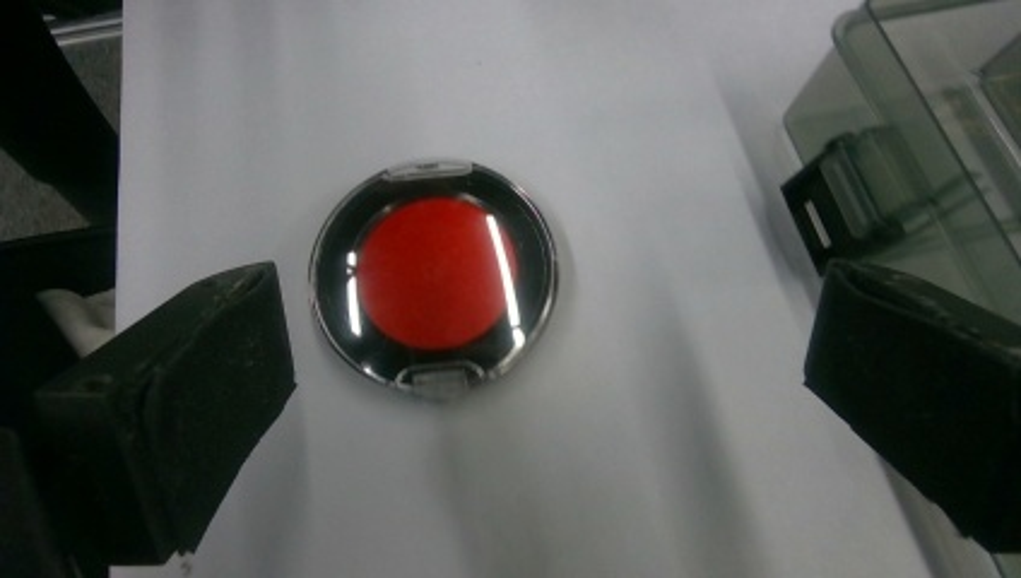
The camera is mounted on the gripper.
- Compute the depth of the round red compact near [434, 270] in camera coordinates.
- 0.129 m
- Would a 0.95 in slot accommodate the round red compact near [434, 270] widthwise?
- no
